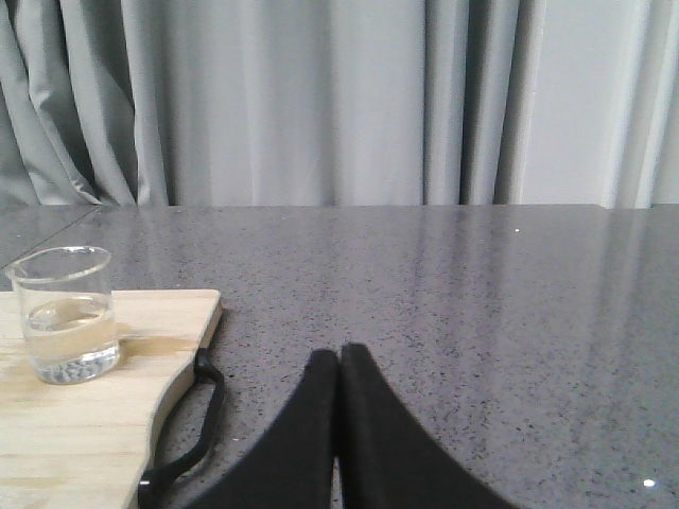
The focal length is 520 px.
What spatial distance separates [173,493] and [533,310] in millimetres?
289

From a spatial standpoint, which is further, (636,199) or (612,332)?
(636,199)

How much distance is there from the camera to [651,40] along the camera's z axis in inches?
24.73

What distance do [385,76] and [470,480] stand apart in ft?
2.117

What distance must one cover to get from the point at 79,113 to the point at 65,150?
5.0 centimetres

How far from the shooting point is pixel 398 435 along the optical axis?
0.078 m

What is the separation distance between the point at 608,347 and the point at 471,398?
121 mm

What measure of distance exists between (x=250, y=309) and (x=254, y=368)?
0.280 ft

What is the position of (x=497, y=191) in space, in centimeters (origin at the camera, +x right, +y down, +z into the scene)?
(21.8, -7.4, 74.1)

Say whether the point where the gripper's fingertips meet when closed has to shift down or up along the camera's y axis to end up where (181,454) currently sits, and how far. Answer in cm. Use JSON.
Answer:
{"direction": "down", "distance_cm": 7.0}

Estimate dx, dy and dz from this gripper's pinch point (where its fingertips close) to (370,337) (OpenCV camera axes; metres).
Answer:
(0.018, 0.034, 0.245)

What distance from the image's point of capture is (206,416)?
0.852 ft

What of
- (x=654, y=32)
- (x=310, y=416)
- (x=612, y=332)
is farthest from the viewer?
(x=654, y=32)

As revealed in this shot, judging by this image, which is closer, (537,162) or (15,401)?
(15,401)

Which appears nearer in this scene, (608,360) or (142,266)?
(608,360)

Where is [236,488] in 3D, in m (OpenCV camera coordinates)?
(-0.013, 0.030, 0.065)

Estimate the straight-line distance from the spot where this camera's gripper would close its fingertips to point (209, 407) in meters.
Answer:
0.171

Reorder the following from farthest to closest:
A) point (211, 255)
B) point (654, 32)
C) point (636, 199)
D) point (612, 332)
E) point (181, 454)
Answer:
point (636, 199), point (654, 32), point (211, 255), point (612, 332), point (181, 454)

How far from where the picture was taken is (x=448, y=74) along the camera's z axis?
0.663m

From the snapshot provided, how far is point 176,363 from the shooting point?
11.60 inches

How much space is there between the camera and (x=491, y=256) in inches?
20.58

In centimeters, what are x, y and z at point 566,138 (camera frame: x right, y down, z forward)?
(29.5, -13.9, 69.3)

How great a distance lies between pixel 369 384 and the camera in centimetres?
9.4

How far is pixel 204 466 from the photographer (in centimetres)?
24.5

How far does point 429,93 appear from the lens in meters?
0.680

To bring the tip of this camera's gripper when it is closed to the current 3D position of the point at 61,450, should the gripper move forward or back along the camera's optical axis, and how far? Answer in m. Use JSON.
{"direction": "forward", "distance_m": 0.111}

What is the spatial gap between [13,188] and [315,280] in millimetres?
488
